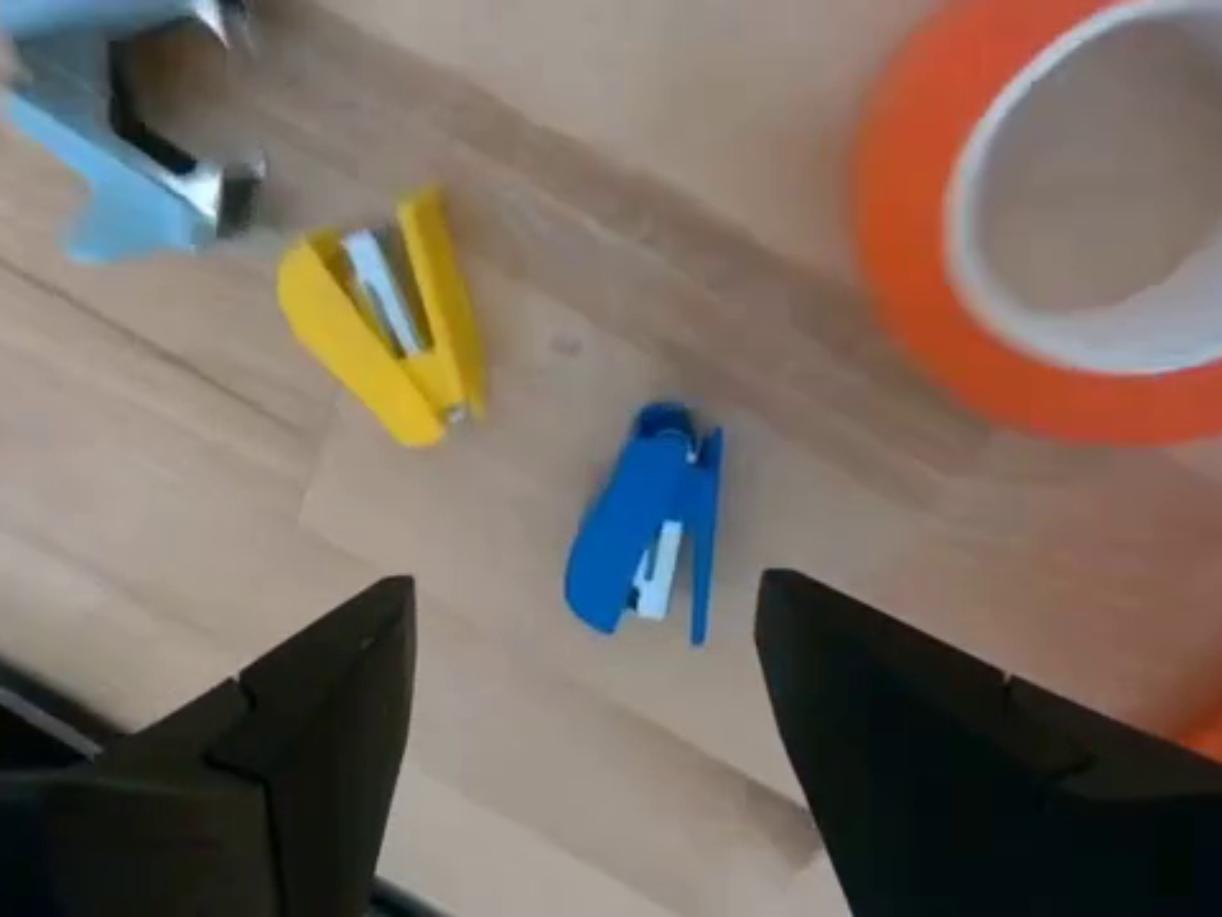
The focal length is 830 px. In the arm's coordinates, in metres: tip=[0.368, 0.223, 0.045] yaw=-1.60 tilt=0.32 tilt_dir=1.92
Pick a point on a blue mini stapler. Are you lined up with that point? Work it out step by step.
Blue mini stapler: pixel (647, 526)
Spot straight below the gripper: (627, 491)
Error right in the image ≈ 0.004 m
Error up in the image ≈ -0.005 m
Image right, in the arm's axes = (cos(yaw), sin(yaw)) = (cos(-1.60), sin(-1.60)) = (-0.029, -1.000)
Image up, in the arm's axes = (-sin(yaw), cos(yaw)) = (1.000, -0.029)
Move = error right × image right + error up × image up = 0.004 × (-0.029, -1.000) + (-0.005) × (1.000, -0.029) = (-0.005, -0.004) m
Goal = tip + move = (0.368, 0.223) + (-0.005, -0.004) = (0.363, 0.219) m
Distance to move = √((-0.005)² + (-0.004)²) = 0.006 m
Lined up (within 0.02 m)? 0.006 < 0.02, so yes
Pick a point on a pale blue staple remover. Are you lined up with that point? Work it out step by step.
Pale blue staple remover: pixel (136, 128)
Spot straight below the gripper: (627, 491)
Error right in the image ≈ -0.083 m
Error up in the image ≈ 0.054 m
Image right, in the arm's axes = (cos(yaw), sin(yaw)) = (cos(-1.60), sin(-1.60)) = (-0.029, -1.000)
Image up, in the arm's axes = (-sin(yaw), cos(yaw)) = (1.000, -0.029)
Move = error right × image right + error up × image up = -0.083 × (-0.029, -1.000) + 0.054 × (1.000, -0.029) = (0.056, 0.081) m
Goal = tip + move = (0.368, 0.223) + (0.056, 0.081) = (0.424, 0.304) m
Distance to move = √(0.056² + 0.081²) = 0.098 m
Lined up (within 0.02 m)? 0.098 ≥ 0.02, so no
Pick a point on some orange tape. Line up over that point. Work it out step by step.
Orange tape: pixel (1113, 207)
Spot straight below the gripper: (627, 491)
Error right in the image ≈ 0.063 m
Error up in the image ≈ 0.046 m
Image right, in the arm's axes = (cos(yaw), sin(yaw)) = (cos(-1.60), sin(-1.60)) = (-0.029, -1.000)
Image up, in the arm's axes = (-sin(yaw), cos(yaw)) = (1.000, -0.029)
Move = error right × image right + error up × image up = 0.063 × (-0.029, -1.000) + 0.046 × (1.000, -0.029) = (0.044, -0.064) m
Goal = tip + move = (0.368, 0.223) + (0.044, -0.064) = (0.412, 0.159) m
Distance to move = √(0.044² + (-0.064)²) = 0.078 m
Already lined up (within 0.02 m)? 0.078 ≥ 0.02, so no
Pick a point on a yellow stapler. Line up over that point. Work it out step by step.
Yellow stapler: pixel (380, 322)
Spot straight below the gripper: (627, 491)
Error right in the image ≈ -0.043 m
Error up in the image ≈ 0.025 m
Image right, in the arm's axes = (cos(yaw), sin(yaw)) = (cos(-1.60), sin(-1.60)) = (-0.029, -1.000)
Image up, in the arm's axes = (-sin(yaw), cos(yaw)) = (1.000, -0.029)
Move = error right × image right + error up × image up = -0.043 × (-0.029, -1.000) + 0.025 × (1.000, -0.029) = (0.026, 0.042) m
Goal = tip + move = (0.368, 0.223) + (0.026, 0.042) = (0.394, 0.265) m
Distance to move = √(0.026² + 0.042²) = 0.049 m
Already lined up (within 0.02 m)? 0.049 ≥ 0.02, so no
